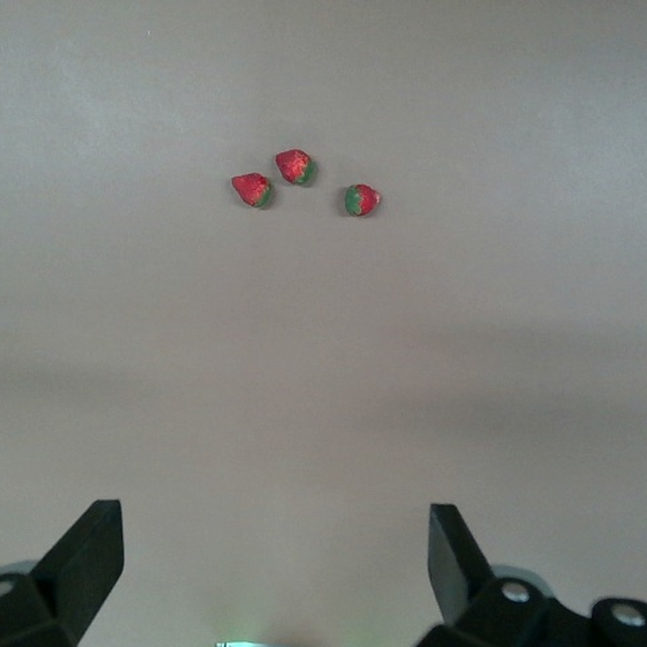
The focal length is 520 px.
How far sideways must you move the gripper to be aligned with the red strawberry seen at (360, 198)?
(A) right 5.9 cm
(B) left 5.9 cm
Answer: (A) right 5.9 cm
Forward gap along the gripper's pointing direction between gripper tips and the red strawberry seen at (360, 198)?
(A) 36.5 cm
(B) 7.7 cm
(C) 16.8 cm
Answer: (A) 36.5 cm
